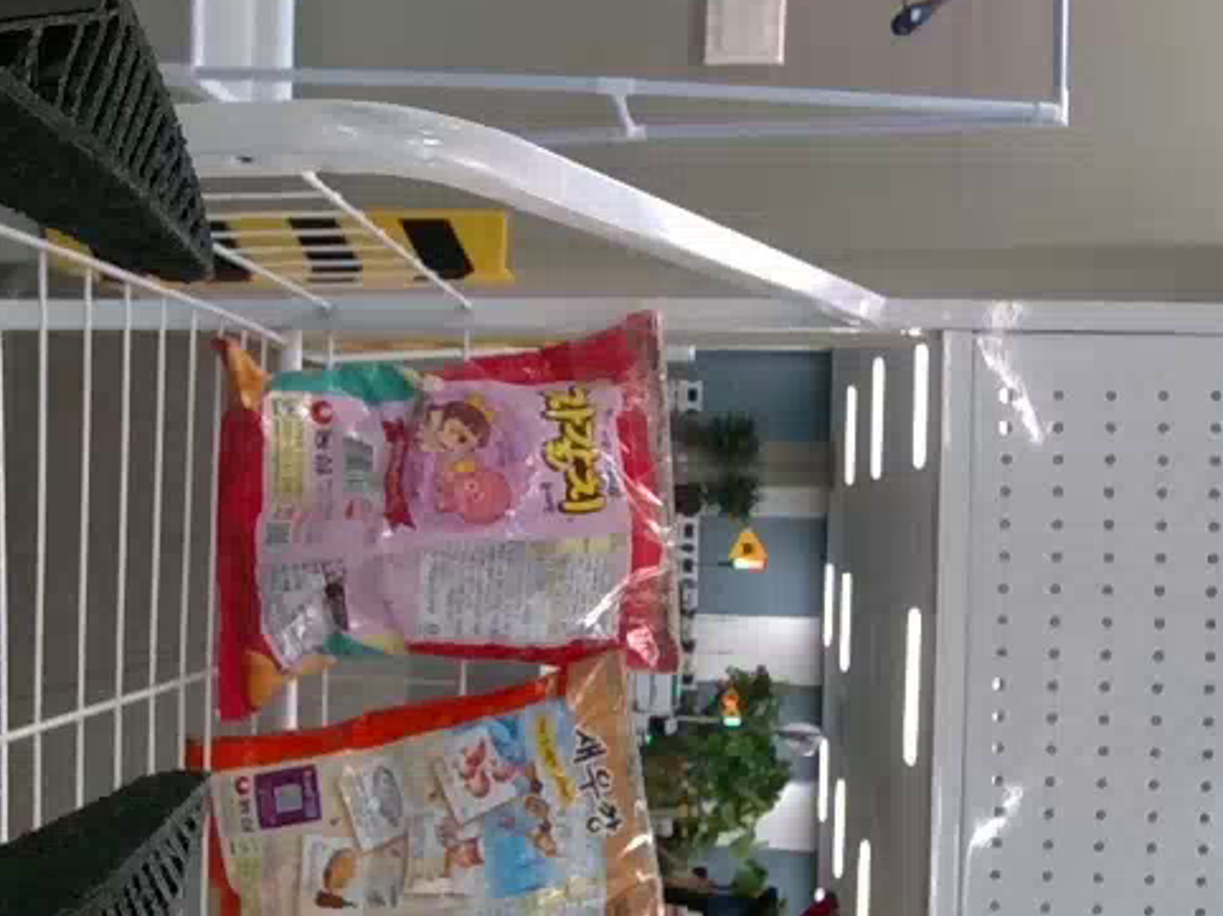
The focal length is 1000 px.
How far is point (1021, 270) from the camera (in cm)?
157.5
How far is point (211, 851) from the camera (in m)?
0.47
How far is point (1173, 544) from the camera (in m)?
0.49
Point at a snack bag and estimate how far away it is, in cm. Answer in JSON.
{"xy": [417, 861], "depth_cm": 46.4}
